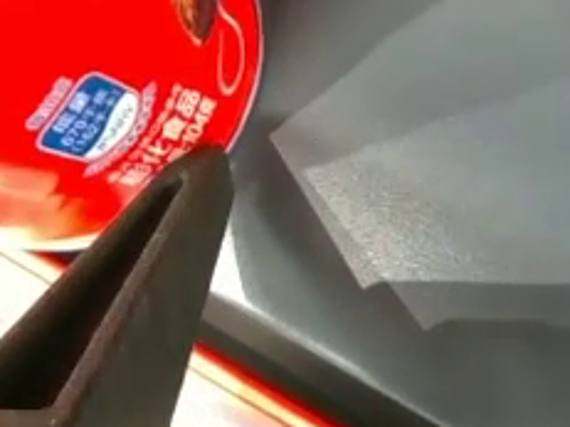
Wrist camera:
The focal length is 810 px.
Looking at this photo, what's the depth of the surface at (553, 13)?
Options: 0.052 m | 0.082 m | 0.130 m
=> 0.130 m
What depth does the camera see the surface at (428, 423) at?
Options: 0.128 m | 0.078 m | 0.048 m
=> 0.128 m
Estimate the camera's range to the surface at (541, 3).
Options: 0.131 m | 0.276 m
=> 0.131 m
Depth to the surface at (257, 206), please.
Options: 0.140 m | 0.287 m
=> 0.140 m
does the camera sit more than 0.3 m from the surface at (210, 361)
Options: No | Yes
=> No
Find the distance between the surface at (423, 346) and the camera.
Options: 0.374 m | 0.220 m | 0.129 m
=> 0.129 m
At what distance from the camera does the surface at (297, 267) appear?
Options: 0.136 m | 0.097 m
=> 0.136 m
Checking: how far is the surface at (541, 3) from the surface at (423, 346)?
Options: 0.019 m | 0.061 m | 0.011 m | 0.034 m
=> 0.061 m
